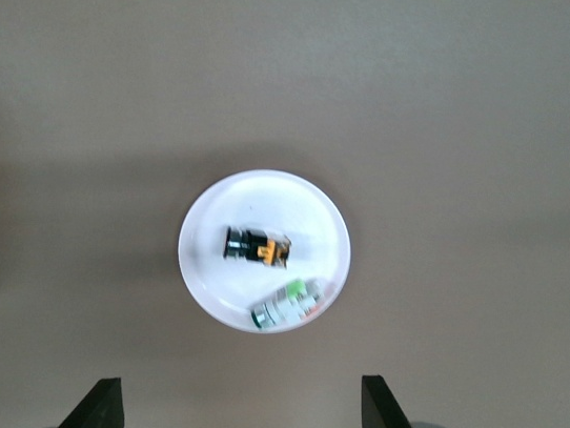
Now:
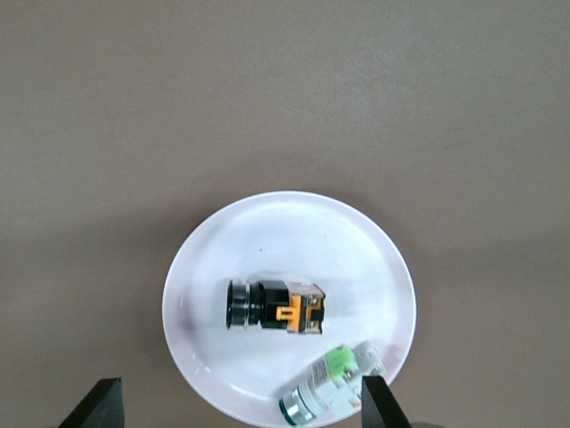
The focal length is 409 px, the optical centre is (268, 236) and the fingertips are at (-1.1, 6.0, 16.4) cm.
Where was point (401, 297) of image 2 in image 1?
[341, 250]
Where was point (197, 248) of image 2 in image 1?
[207, 202]
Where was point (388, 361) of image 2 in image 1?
[327, 291]
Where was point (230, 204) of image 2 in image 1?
[234, 175]
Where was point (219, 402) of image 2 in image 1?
[210, 308]
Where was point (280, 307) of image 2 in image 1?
[260, 247]
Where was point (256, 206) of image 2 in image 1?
[251, 178]
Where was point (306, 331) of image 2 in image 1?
[276, 266]
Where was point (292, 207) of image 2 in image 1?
[277, 182]
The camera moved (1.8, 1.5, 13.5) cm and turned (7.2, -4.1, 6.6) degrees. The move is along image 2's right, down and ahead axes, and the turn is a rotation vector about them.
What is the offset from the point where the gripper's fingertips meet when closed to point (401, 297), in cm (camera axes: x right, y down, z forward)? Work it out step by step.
In image 1: (341, 250)
Lens distortion: small
Corrected for the turn = (341, 250) rotated by (-7.2, 4.1, -6.6) degrees = (377, 292)
Shift in x = 377 - 401 = -24 px
Pixels from centre = 377 - 268 = 109 px
Depth = (focal length * move right - pixels from centre * move ahead) / shift = (409 * 1.8 - 109 * 13.5) / (-24) = (736.2 - 1471.5) / (-24) = -735.3 / (-24) = 30.6 cm
Right of the camera = (x - centre x) * depth / focal length = (401 - 268) * 30.6 / 409 = 10.0 cm
Down from the camera = (y - centre y) * depth / focal length = (297 - 236) * 30.6 / 409 = 4.6 cm
Offset = (right, down, depth) - fingertips = (10.0, 4.6, 30.6) - (-1.1, 6.0, 16.4) = (11.1, -1.4, 14.2) cm
Would closing now pinch that exact spot? no
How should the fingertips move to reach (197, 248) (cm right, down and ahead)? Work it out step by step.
In image 1: (207, 202)
Lens distortion: small
Corrected for the turn = (207, 202) rotated by (-7.2, 4.1, -6.6) degrees = (236, 259)
Shift in x = 236 - 197 = 39 px
Pixels from centre = 236 - 268 = -32 px
Depth = (focal length * move right - pixels from centre * move ahead) / shift = (409 * 1.8 - (-32) * 13.5) / 39 = (736.2 - (-432)) / 39 = 1168.2 / 39 = 30.0 cm
Right of the camera = (x - centre x) * depth / focal length = (197 - 268) * 30.0 / 409 = -5.2 cm
Down from the camera = (y - centre y) * depth / focal length = (248 - 236) * 30.0 / 409 = 0.9 cm
Offset = (right, down, depth) - fingertips = (-5.2, 0.9, 30.0) - (-1.1, 6.0, 16.4) = (-4.1, -5.1, 13.6) cm
Would closing now pinch that exact spot? no
